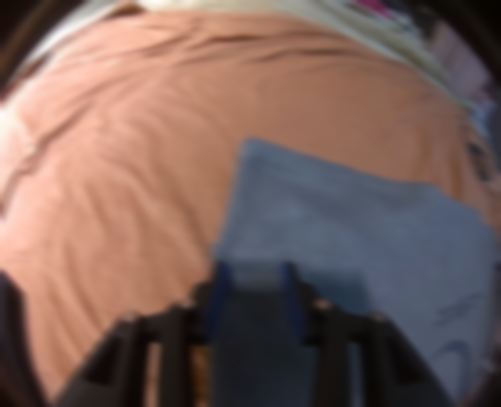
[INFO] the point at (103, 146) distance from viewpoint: 0.16m
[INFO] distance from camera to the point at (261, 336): 0.11m
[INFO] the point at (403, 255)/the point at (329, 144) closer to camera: the point at (403, 255)
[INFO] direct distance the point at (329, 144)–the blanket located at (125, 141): 0.22m
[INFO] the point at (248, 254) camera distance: 0.13m
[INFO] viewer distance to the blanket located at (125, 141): 0.16m
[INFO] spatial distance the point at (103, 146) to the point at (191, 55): 0.21m
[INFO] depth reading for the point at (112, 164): 0.15m
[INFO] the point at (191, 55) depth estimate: 0.23m
